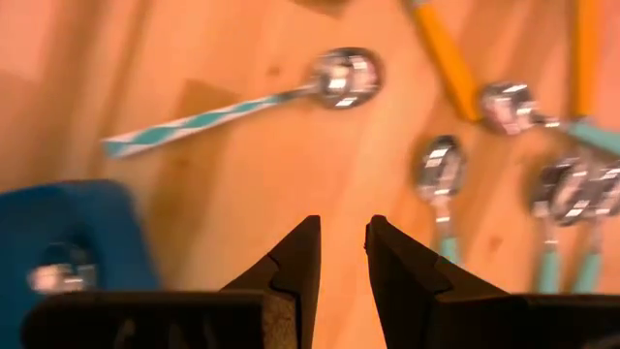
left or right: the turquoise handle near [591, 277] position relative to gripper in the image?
right

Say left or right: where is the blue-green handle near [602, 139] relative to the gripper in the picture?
right

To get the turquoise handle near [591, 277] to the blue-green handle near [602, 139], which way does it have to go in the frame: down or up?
up

